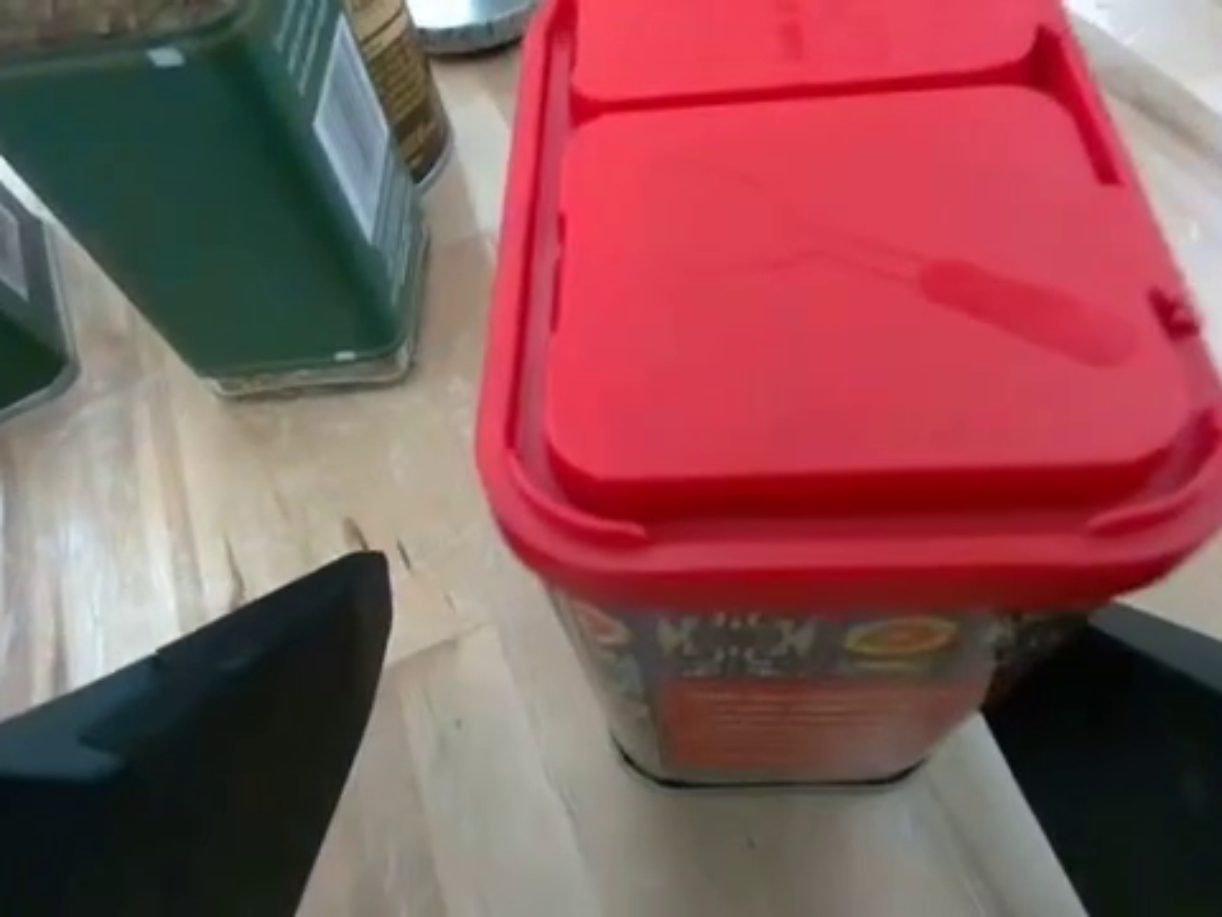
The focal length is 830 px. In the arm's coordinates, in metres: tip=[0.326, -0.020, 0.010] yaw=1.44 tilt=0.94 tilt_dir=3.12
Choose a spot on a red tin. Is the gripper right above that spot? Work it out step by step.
Red tin: pixel (846, 383)
Where the gripper would land: (679, 596)
Gap right in the picture: about 0.014 m
Gap up in the picture: about -0.011 m (measured in the arm's xy plane; from this camera angle, the point appears above the landing spot)
Picture right, in the arm's axes = (cos(yaw), sin(yaw)) = (cos(1.44), sin(1.44)) = (0.130, 0.991)
Picture up, in the arm's axes = (-sin(yaw), cos(yaw)) = (-0.991, 0.130)
Move = gap right * picture right + gap up * picture up = 0.014 * (0.130, 0.991) + (-0.011) * (-0.991, 0.130) = (0.013, 0.012) m
Target = tip + move = (0.326, -0.020) + (0.013, 0.012) = (0.339, -0.008) m
Length of the move = sqrt(0.013^2 + 0.012^2) = 0.018 m
Lined up (within 0.02 m)? 0.018 < 0.02, so yes
